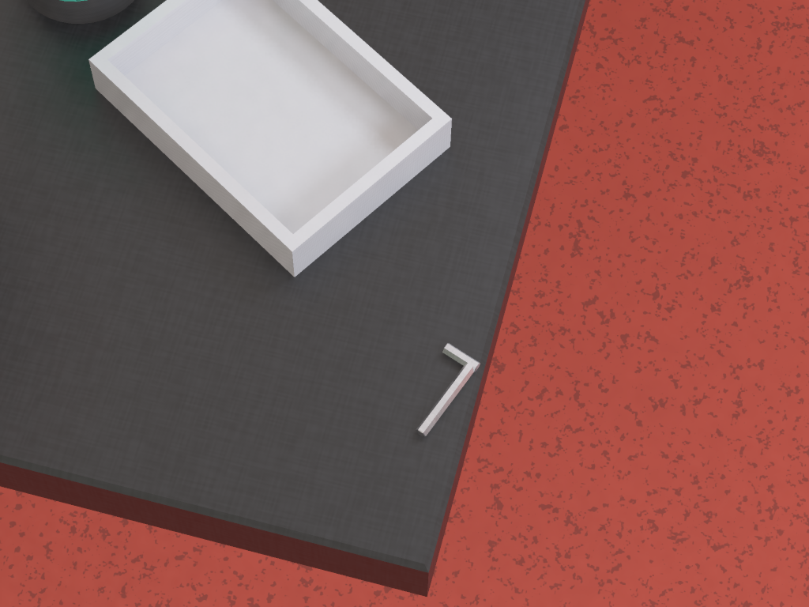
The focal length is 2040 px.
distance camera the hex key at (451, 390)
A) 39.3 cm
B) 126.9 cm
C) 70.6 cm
C) 70.6 cm
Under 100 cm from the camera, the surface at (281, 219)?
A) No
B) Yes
B) Yes
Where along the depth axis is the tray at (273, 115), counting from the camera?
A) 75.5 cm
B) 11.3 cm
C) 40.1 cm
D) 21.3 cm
A) 75.5 cm
